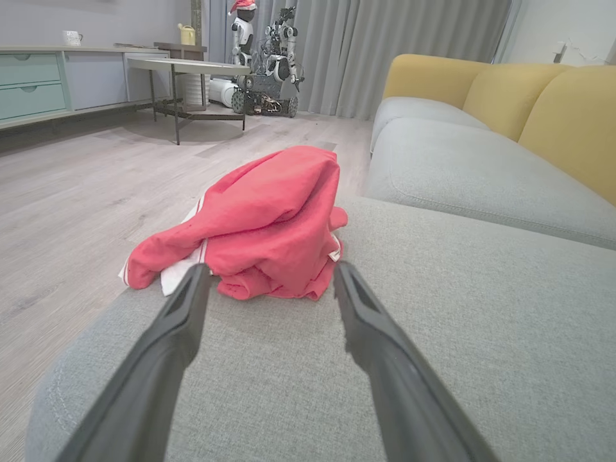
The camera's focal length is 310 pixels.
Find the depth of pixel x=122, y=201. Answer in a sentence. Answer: Seen from the camera, pixel x=122, y=201 lies at a depth of 117 cm.
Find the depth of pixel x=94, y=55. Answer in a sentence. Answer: Seen from the camera, pixel x=94, y=55 lies at a depth of 178 cm.
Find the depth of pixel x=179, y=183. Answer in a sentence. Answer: Seen from the camera, pixel x=179, y=183 lies at a depth of 140 cm.
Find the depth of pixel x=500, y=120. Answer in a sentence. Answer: Seen from the camera, pixel x=500, y=120 lies at a depth of 176 cm.
